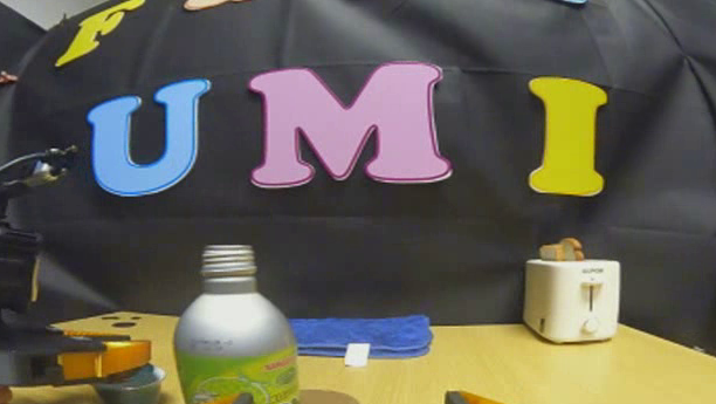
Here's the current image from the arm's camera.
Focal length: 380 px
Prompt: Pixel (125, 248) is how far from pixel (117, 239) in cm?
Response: 3.0

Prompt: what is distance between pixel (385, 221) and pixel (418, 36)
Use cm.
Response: 43.3

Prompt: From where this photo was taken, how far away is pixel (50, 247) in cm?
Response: 60.7

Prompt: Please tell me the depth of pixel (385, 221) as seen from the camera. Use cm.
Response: 67.9

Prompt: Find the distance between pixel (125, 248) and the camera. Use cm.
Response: 67.3

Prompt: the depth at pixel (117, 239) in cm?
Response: 66.6

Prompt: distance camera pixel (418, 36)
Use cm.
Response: 68.3

